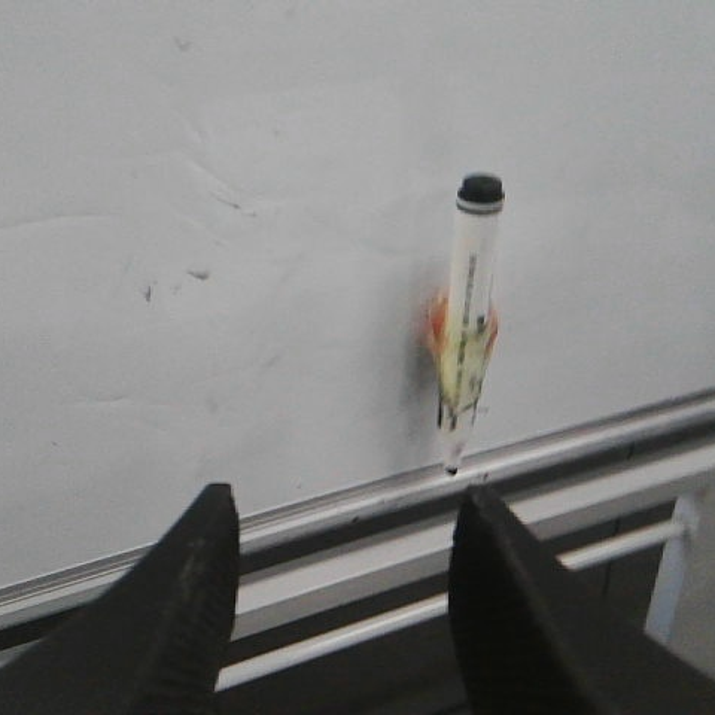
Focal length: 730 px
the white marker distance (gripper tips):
0.15m
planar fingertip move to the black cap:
right by 0.04m / up by 0.03m
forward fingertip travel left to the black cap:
0.14m
